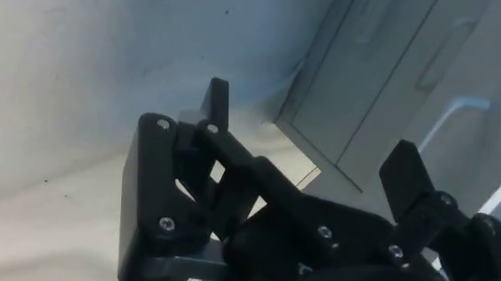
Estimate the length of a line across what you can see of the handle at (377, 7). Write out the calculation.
Physical size ≈ 2.2 cm
Edge pixels: (368, 2), (388, 13)
Size in pixels = √((388 − 368)² + (13 − 2)²) = 23 px
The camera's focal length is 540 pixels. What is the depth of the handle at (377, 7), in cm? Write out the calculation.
Depth = focal length × physical size / size in pixels = 540 × 2.2 / 23 = 51.7 cm
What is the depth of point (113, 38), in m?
0.412
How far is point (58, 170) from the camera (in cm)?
47.4
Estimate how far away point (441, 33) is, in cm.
46.2
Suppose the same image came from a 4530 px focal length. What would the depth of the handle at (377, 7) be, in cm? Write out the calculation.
Depth = focal length × physical size / size in pixels = 4530 × 2.2 / 23 = 433.3 cm
